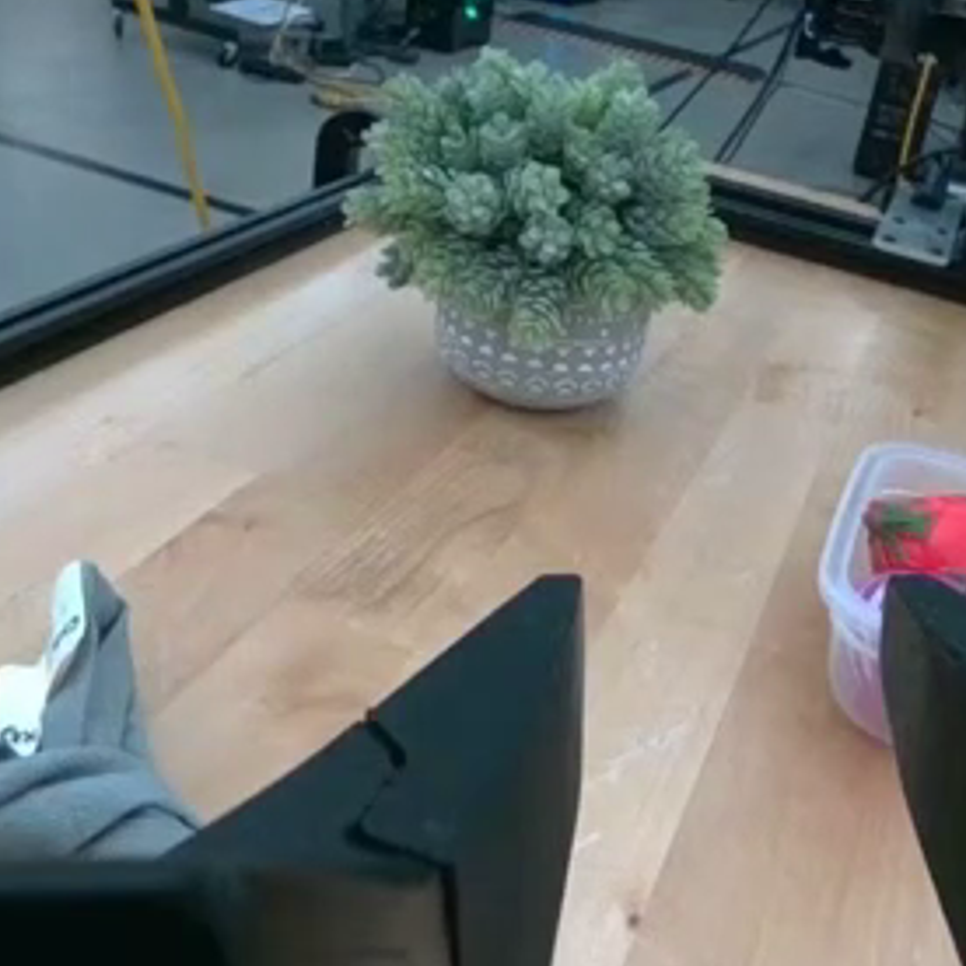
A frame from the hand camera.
Of the two ends of the x-interval covering the tag at column 19, row 684 and the green plant, which, right or left, is set by the tag at column 19, row 684?
Left.
In photo terms, if a rope tied to the tag at column 19, row 684 is pulled rightwards, does the tag at column 19, row 684 move away from the centre or toward the centre?
Toward the centre.
If you pan a magnifier upward starting at the photo's bottom edge, which of the green plant or the tag at column 19, row 684 does it pass over first?
The tag.
If the screen darkens row by row starting at the top, which of the tag at column 19, row 684 or the green plant goes dark first?
The green plant.
